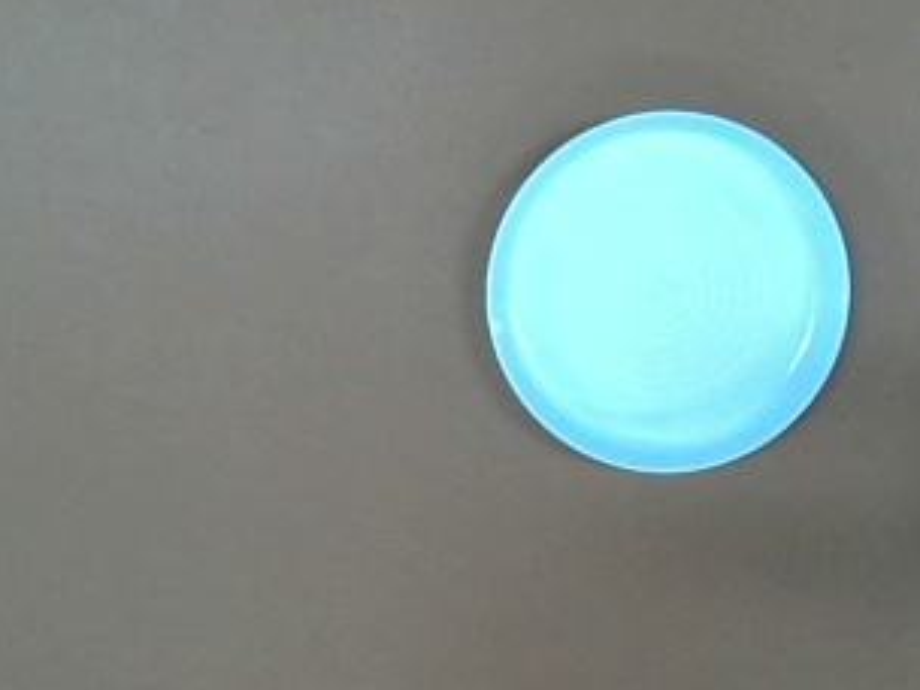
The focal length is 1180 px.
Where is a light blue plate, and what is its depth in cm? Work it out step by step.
Pixel: (673, 258)
Edges: (488, 292), (848, 292)
Size in the image = 848 - 488 = 360 px
True size ~ 18.5 cm
Depth = focal length * true size / size in the image = 1180 * 18.5 / 360 = 60.6 cm
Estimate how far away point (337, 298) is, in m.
0.62
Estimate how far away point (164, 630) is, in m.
0.65
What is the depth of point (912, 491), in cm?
63.4
